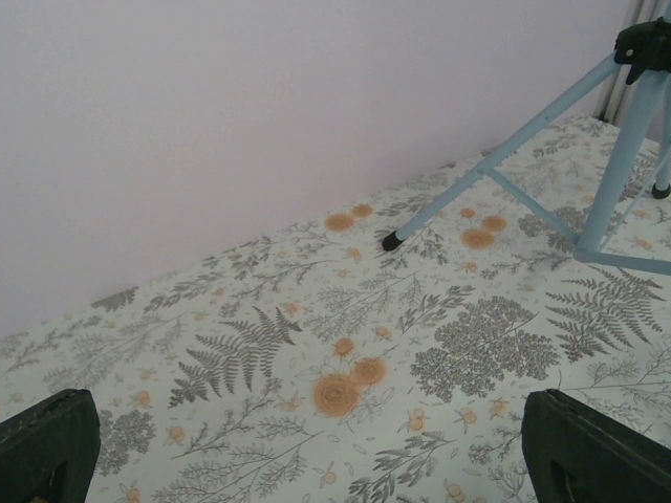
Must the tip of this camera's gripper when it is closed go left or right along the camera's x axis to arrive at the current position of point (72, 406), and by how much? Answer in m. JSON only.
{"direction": "left", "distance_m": 0.045}

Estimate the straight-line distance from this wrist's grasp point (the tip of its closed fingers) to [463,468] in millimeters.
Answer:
334

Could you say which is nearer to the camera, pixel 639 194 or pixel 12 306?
pixel 12 306

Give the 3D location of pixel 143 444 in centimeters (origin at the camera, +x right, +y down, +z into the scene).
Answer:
(-17.8, 17.8, 40.5)

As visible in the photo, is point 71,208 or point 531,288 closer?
point 71,208

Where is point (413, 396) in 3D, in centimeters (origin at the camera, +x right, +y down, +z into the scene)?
(7.2, 13.5, 42.8)

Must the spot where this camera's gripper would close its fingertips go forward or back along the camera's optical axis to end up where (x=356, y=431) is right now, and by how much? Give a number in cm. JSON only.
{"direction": "forward", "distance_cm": 31.1}

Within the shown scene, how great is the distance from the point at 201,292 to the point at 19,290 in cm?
20.5

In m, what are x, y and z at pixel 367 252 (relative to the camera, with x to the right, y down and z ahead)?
(0.039, 0.001, 0.583)

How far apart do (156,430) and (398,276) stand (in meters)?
0.31

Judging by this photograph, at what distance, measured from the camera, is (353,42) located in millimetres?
527

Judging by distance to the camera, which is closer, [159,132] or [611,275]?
[159,132]

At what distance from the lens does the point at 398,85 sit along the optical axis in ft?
1.95

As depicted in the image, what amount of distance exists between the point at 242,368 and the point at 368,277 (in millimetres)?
184

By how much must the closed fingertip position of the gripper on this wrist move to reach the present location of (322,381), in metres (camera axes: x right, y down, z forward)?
(-0.008, 0.094, 0.351)

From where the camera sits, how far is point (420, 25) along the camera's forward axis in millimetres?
559

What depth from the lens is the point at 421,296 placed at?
522 mm

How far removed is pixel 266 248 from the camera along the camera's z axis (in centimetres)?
60.1

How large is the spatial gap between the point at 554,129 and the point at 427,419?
58.5cm

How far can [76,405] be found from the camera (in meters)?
0.08

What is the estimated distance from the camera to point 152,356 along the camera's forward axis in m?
0.48

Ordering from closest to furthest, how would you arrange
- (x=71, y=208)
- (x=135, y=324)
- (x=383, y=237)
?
(x=71, y=208) < (x=135, y=324) < (x=383, y=237)

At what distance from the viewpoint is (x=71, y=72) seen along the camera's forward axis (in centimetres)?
40.1

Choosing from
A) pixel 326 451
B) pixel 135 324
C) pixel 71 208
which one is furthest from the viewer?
pixel 135 324

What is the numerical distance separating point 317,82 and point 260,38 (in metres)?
0.09

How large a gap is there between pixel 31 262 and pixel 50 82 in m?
0.20

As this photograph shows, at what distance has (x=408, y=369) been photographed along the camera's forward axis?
0.45 meters
